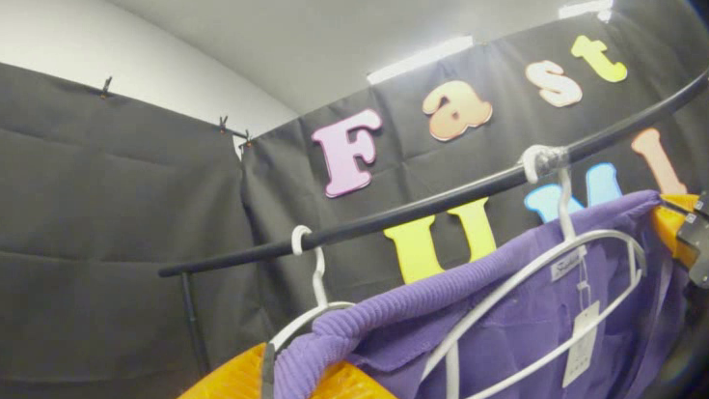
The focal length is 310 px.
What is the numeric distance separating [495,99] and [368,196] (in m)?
0.629

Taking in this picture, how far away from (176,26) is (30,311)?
223.4 centimetres

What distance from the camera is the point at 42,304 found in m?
0.445

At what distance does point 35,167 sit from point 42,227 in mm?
223

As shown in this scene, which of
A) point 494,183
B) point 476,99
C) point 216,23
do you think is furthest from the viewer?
point 216,23

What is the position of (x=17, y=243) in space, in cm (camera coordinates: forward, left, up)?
(43.0, 85.1, -16.3)

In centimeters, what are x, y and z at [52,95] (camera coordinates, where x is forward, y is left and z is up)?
(64.3, 105.5, 42.7)

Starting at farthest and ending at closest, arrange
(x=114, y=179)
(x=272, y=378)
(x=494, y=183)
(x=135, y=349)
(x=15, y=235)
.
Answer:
(x=114, y=179), (x=135, y=349), (x=15, y=235), (x=494, y=183), (x=272, y=378)

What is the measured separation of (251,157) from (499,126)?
1.106 metres

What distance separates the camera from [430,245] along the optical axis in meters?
0.932

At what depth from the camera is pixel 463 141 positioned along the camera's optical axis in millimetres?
1018

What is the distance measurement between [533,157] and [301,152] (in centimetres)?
113.7

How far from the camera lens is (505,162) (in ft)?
3.037

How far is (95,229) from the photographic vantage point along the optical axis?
684 mm

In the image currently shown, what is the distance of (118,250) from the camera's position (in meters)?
0.730

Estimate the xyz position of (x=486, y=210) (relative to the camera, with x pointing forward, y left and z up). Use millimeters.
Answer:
(903, -416, -42)

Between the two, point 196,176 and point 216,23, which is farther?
point 216,23

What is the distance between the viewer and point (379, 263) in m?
0.997

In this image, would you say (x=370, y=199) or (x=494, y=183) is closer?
(x=494, y=183)

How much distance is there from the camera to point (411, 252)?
951 mm

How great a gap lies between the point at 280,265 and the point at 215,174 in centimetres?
54.6

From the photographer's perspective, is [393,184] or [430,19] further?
[430,19]

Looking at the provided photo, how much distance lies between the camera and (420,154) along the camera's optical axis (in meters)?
1.079
